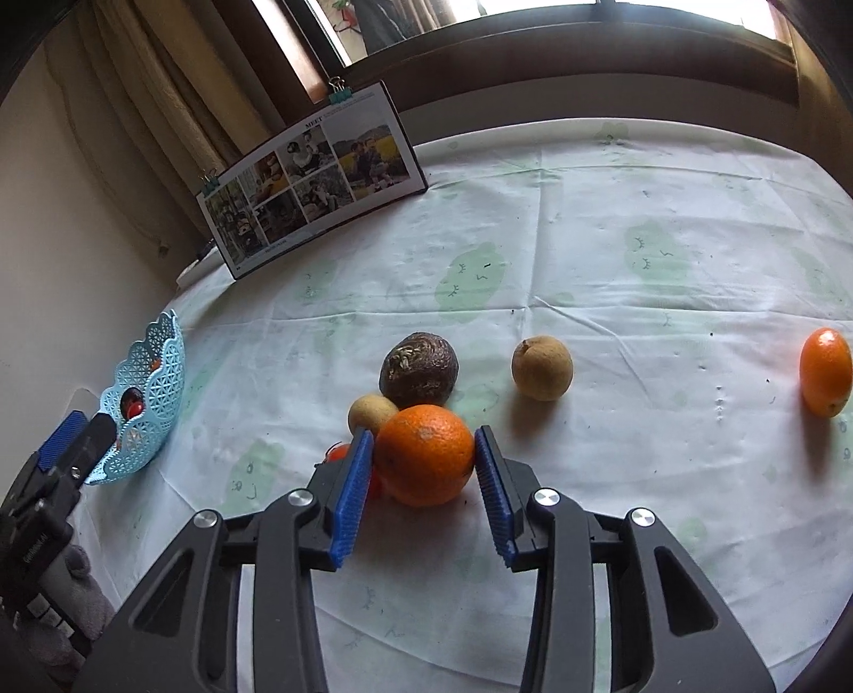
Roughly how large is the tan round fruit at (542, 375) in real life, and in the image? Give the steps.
Real size ≈ 2.7 cm
Endpoints: (542, 335), (542, 401)
Size in the image = 401 − 335 = 66 px
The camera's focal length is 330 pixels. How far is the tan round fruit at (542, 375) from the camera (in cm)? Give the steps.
Depth = focal length × real size ÷ size in the image = 330 × 2.7 ÷ 66 = 13.5 cm
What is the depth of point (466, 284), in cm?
20.5
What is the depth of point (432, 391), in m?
0.15
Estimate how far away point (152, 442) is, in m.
0.21
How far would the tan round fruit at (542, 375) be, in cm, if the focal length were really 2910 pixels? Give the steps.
Depth = focal length × real size ÷ size in the image = 2910 × 2.7 ÷ 66 = 119.0 cm
